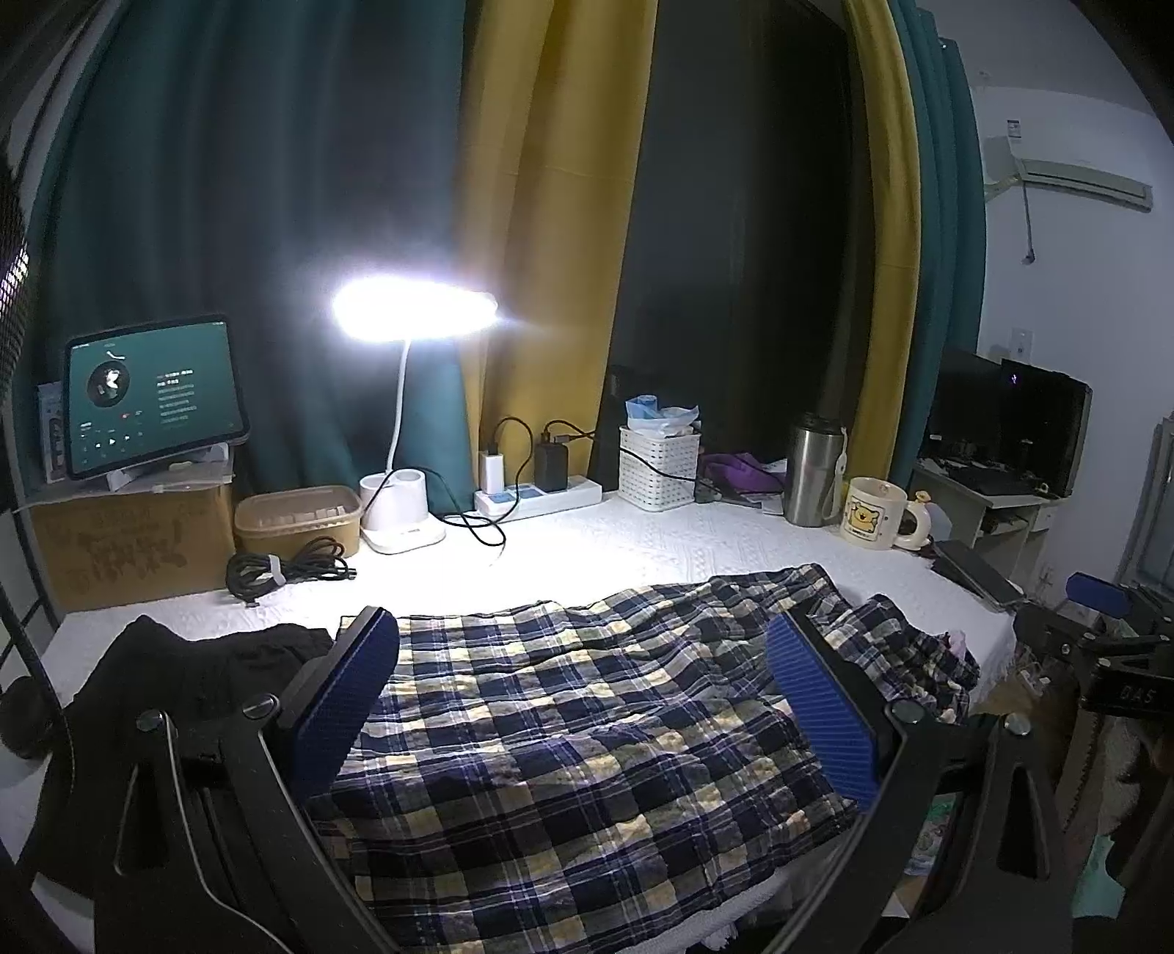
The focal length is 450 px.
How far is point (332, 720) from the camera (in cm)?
6.8
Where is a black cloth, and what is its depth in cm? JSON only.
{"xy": [230, 660], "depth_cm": 25.9}
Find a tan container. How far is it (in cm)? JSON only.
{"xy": [283, 521], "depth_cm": 42.3}
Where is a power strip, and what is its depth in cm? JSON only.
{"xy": [580, 492], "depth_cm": 67.2}
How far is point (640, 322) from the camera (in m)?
0.72
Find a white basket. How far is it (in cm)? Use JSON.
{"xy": [674, 455], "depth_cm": 65.0}
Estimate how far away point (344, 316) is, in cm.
34.9
